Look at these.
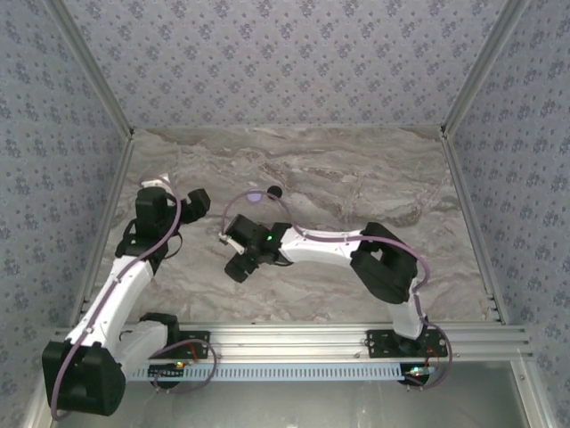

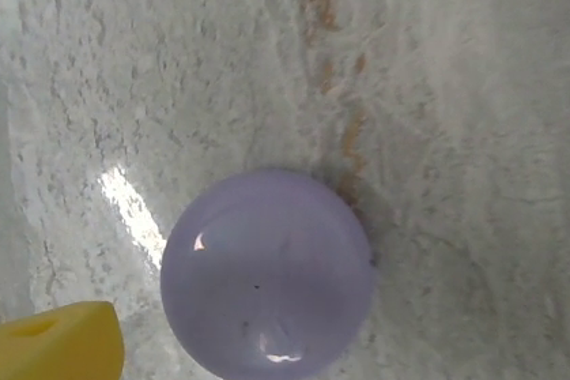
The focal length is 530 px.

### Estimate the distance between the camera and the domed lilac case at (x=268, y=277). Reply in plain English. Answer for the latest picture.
Along the camera's viewing axis, the domed lilac case at (x=268, y=277) is 4.6 in out.

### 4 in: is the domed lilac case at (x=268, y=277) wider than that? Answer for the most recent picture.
no

